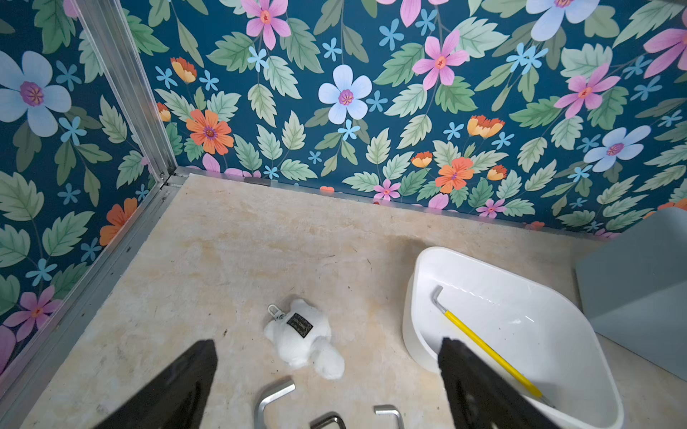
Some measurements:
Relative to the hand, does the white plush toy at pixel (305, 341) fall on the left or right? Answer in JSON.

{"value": "left"}

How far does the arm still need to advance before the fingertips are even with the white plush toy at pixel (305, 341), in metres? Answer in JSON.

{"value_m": 0.127}

